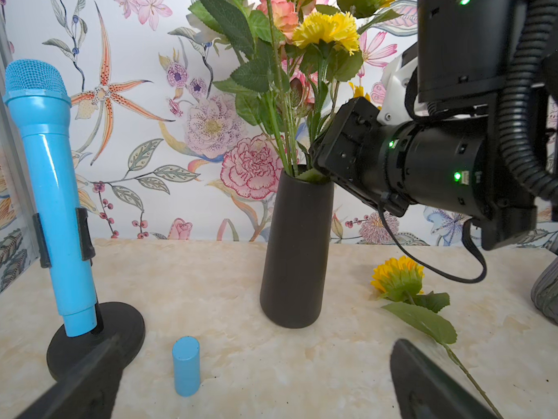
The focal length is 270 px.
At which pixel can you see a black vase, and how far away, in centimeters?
(294,251), 35.9 centimeters

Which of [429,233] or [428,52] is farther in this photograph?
[429,233]

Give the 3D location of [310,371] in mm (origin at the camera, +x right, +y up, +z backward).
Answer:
(38, -191, -359)

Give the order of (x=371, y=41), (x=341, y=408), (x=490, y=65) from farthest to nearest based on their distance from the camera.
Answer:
(x=371, y=41) > (x=341, y=408) > (x=490, y=65)

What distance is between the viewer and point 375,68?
1.675 ft

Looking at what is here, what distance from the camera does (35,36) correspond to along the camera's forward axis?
41.3cm

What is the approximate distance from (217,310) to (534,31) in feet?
1.39

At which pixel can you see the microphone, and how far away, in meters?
(50, 173), 0.226 meters

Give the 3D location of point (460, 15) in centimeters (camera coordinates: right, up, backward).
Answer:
(8.6, 8.6, -13.5)

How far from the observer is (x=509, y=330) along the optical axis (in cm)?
46.2

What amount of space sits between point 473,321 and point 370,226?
245 millimetres

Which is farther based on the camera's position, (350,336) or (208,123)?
(208,123)

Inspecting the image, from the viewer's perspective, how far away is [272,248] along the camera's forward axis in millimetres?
379

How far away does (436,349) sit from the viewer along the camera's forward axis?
0.41m

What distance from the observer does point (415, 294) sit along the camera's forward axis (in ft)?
1.58

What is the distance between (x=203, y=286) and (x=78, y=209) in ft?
0.86

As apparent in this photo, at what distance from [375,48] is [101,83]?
0.49m

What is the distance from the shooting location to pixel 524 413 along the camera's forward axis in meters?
0.35

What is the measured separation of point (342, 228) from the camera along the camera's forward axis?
2.108 ft
